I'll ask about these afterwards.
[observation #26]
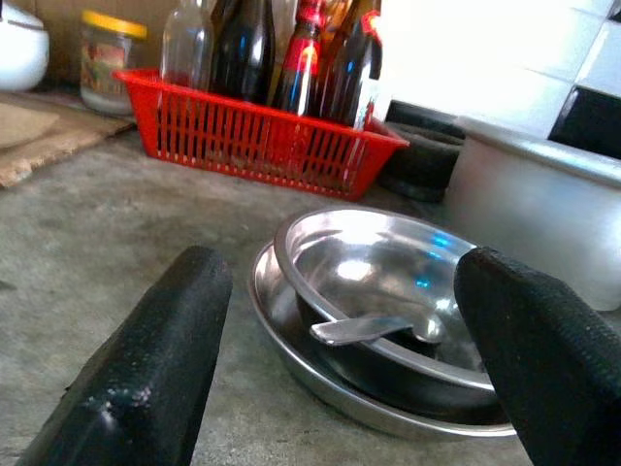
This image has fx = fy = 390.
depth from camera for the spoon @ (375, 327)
15 centimeters
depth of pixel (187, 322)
7 centimeters
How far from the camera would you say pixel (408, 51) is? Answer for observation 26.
63 centimeters
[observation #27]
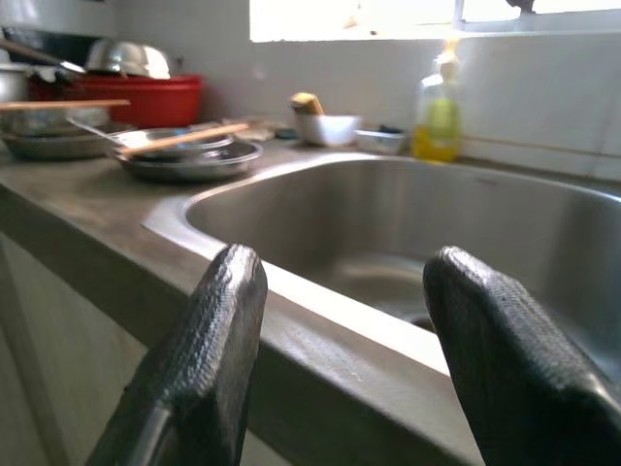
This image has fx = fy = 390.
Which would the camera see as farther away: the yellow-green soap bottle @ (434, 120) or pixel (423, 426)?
the yellow-green soap bottle @ (434, 120)
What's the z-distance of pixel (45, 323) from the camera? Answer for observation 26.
18 centimeters
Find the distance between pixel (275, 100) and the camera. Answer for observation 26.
45 centimeters
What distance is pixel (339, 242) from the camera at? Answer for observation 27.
66 centimeters
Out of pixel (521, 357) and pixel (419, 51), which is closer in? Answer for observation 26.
pixel (521, 357)
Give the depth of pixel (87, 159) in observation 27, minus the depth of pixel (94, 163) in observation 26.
19 centimeters
